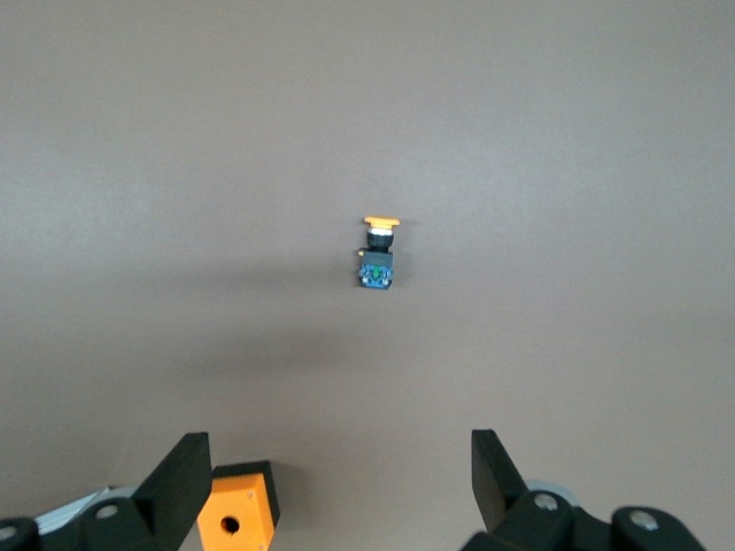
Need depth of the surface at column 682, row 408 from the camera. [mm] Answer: Approximately 511 mm.
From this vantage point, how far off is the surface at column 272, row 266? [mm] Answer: It's about 517 mm away.
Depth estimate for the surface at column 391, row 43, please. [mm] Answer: 481 mm.
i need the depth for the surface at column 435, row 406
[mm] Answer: Somewhere near 526 mm.
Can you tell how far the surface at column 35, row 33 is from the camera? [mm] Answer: Close to 500 mm.
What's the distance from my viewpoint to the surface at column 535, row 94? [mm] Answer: It's 480 mm away.
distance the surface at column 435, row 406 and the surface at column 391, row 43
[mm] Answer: I get 415 mm.
